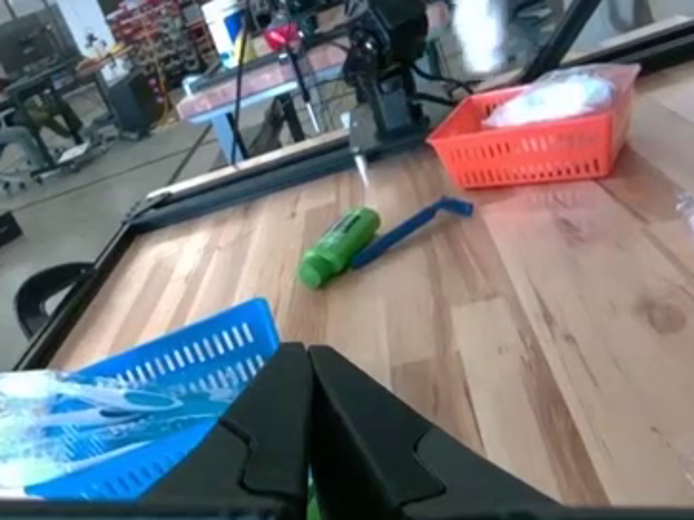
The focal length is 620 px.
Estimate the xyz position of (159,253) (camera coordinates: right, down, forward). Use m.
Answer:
(-0.227, -0.008, 0.727)

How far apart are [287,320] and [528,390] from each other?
0.207m

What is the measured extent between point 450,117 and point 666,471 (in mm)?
391

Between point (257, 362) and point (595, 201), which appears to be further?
point (595, 201)

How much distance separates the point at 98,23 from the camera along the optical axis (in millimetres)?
4641

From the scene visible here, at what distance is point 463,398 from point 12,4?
5.196 metres

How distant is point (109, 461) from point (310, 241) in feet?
1.115

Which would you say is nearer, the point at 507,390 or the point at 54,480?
the point at 54,480

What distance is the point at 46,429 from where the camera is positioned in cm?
32.7

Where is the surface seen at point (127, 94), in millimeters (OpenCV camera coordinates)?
(-1769, -1332, 4808)

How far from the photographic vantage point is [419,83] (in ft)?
2.482

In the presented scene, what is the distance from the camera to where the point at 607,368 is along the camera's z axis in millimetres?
348

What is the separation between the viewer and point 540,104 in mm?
540

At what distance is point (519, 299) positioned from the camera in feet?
1.395

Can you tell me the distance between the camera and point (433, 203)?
1.974 feet

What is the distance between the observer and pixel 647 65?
71.8 centimetres

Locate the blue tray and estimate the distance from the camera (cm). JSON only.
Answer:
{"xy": [138, 387], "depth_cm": 39.3}

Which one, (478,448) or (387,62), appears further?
(387,62)
